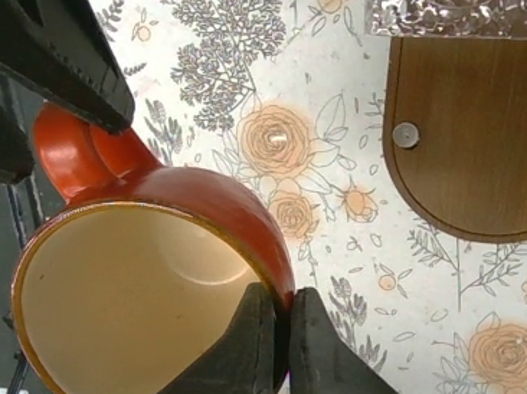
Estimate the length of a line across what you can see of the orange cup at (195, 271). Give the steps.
Real size ≈ 5.9 cm
Edges: (24, 249), (294, 285)
Apparent size = √((294 - 24)² + (285 - 249)²) = 272 px
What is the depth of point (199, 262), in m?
0.173
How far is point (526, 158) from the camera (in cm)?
27.2
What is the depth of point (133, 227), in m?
0.163
